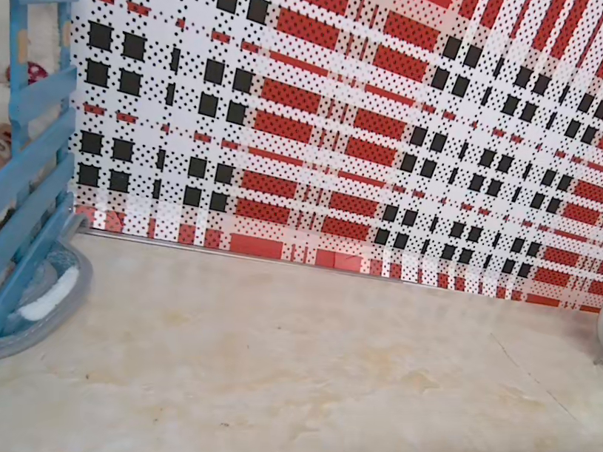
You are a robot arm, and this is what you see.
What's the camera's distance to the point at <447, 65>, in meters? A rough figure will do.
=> 0.62 meters
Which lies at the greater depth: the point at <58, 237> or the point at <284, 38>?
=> the point at <284, 38>
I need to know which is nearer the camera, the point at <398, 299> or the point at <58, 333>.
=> the point at <58, 333>
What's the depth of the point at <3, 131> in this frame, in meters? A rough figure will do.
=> 0.43 meters
